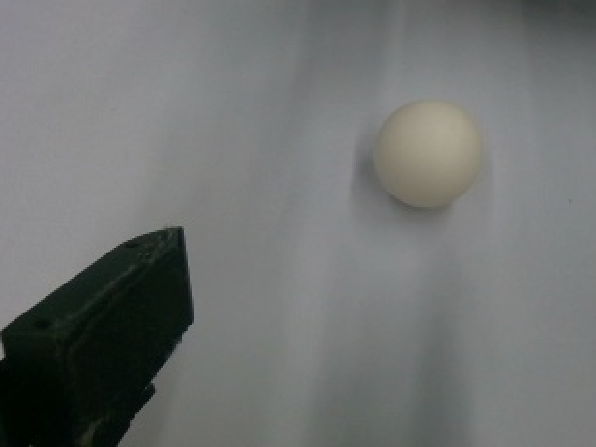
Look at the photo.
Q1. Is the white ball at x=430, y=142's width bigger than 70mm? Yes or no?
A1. no

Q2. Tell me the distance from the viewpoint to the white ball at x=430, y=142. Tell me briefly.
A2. Roughly 144mm from the viewpoint.

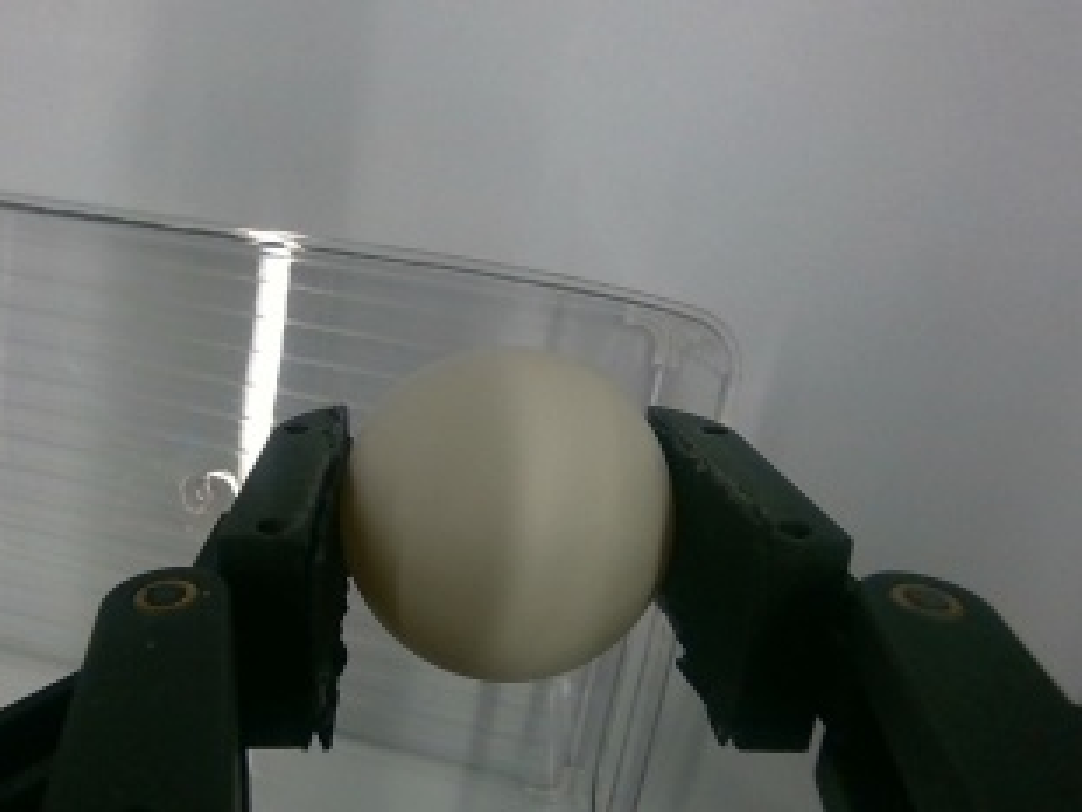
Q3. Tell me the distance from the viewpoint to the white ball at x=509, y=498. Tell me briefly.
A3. Roughly 82mm from the viewpoint.

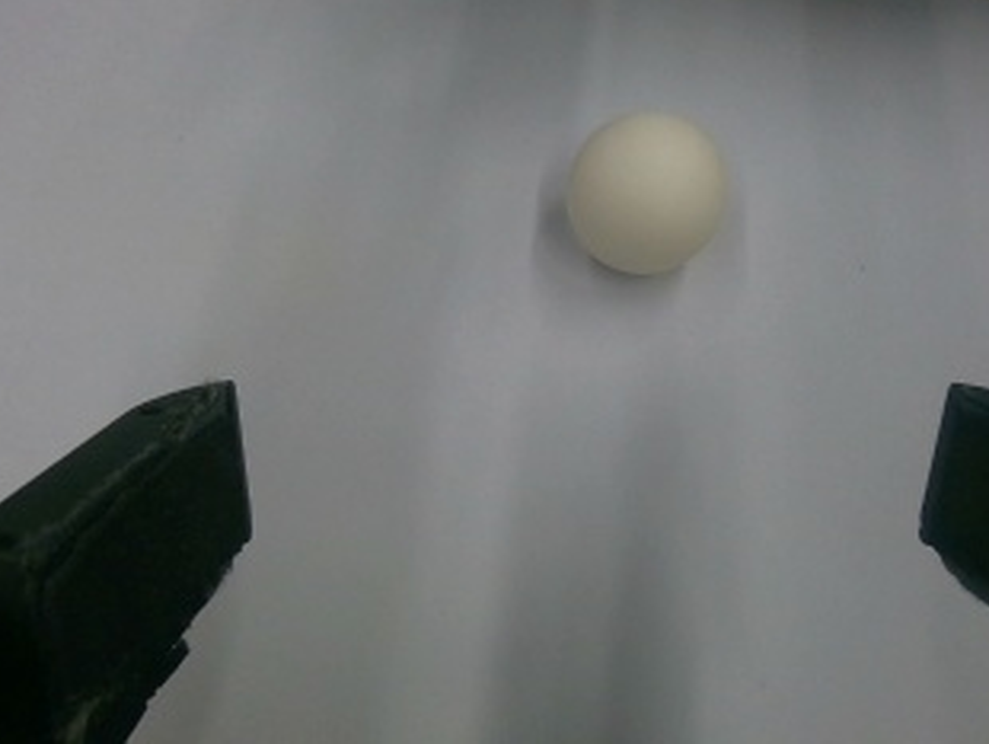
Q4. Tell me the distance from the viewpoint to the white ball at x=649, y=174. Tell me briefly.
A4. Roughly 161mm from the viewpoint.

